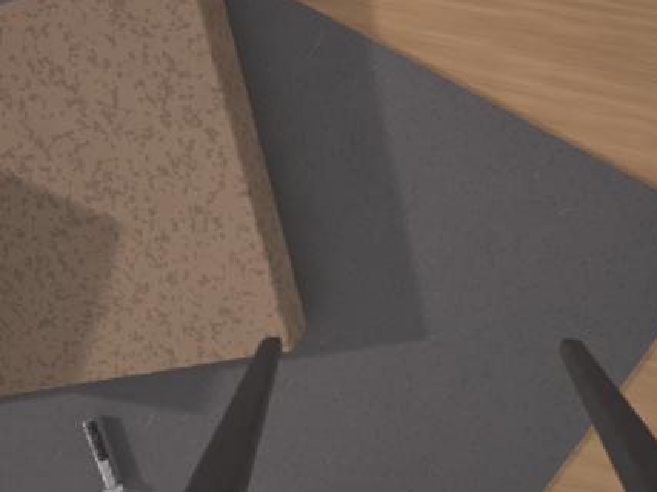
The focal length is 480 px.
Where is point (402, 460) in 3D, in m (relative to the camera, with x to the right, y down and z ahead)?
(0.032, 0.090, 0.201)

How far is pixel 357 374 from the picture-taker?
19.6 cm

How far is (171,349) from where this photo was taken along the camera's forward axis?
18.3cm

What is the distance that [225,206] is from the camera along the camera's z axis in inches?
6.51

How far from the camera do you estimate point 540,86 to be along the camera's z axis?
6.27 inches

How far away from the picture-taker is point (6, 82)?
0.559ft

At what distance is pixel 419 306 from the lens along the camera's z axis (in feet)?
0.604

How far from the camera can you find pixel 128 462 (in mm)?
228

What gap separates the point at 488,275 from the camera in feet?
0.577
